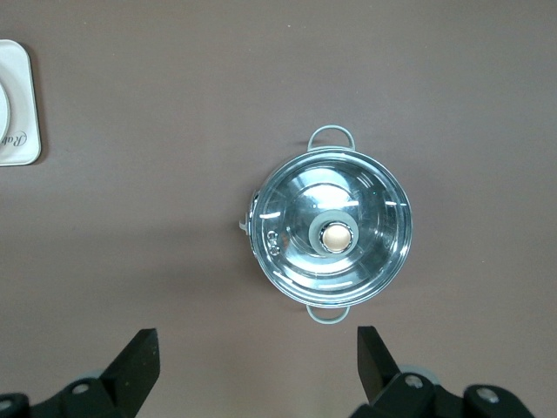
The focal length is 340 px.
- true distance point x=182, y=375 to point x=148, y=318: 13.5 centimetres
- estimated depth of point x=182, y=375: 66.7 centimetres
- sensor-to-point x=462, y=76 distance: 59.9 centimetres
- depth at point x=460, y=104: 60.5 centimetres
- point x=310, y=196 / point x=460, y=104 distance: 32.1 centimetres
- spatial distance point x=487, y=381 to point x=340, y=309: 33.3 centimetres
